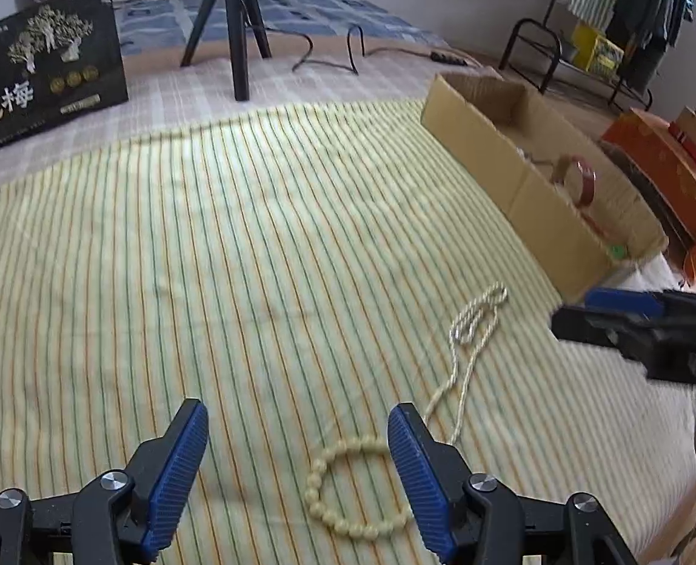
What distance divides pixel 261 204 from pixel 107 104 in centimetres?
25.4

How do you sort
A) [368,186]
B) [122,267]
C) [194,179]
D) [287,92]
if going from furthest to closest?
1. [287,92]
2. [368,186]
3. [194,179]
4. [122,267]

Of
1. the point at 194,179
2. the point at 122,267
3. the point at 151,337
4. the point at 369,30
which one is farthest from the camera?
the point at 369,30

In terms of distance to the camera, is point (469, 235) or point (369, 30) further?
point (369, 30)

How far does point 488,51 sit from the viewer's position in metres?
1.831

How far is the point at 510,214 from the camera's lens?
1.001ft

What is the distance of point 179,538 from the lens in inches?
5.21

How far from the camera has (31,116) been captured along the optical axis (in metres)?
0.264

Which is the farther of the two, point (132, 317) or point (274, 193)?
point (274, 193)

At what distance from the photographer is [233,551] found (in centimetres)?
13.5

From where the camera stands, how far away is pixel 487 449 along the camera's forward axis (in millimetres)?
191

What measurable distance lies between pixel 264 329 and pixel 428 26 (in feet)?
6.689

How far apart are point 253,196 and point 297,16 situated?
26.00 inches

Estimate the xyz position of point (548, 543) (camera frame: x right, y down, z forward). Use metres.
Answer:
(0.048, 0.056, 0.060)

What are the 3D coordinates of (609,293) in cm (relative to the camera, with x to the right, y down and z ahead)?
(17.5, 0.3, 20.4)

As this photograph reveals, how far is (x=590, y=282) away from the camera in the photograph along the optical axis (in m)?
0.244

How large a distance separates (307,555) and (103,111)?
443mm

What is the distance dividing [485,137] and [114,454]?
35.5cm

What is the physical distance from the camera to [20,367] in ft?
0.499

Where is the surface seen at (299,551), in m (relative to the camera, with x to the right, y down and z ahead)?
(-0.019, 0.127, 0.143)

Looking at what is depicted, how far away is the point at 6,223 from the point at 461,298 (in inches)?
14.06

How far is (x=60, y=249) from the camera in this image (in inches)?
8.02
